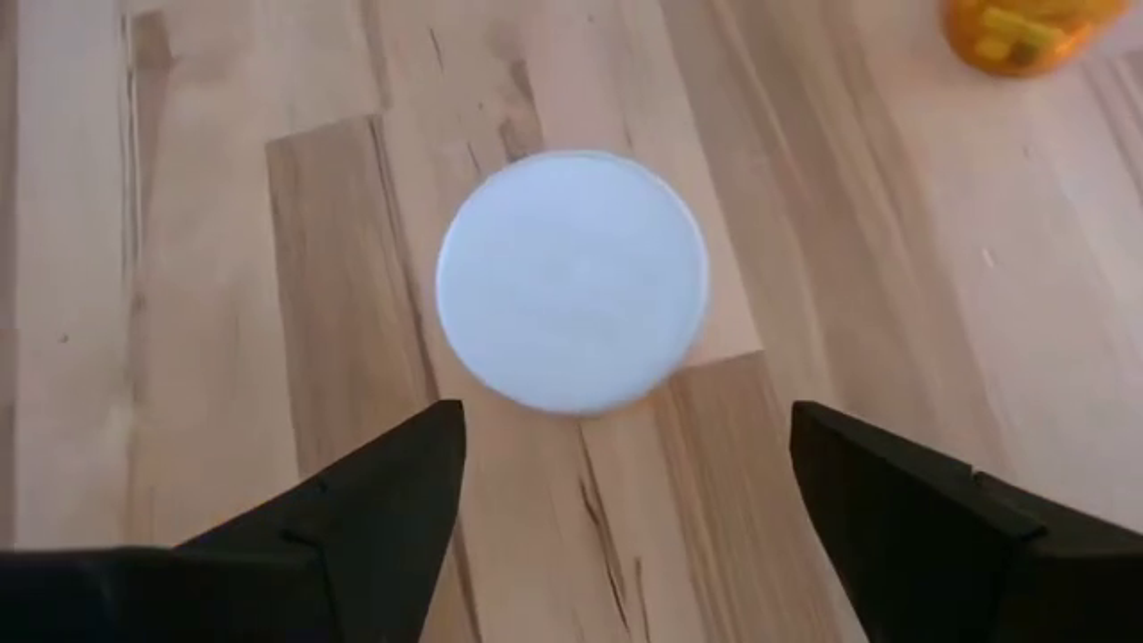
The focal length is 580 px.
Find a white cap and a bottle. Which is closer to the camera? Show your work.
White cap: pixel (574, 274), depth ≈ 9.2 cm
Bottle: pixel (1013, 36), depth ≈ 15.1 cm
Comparison: 9.2 < 15.1
Answer: white cap
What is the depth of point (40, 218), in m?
0.19
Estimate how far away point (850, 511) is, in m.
0.09
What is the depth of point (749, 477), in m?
0.14
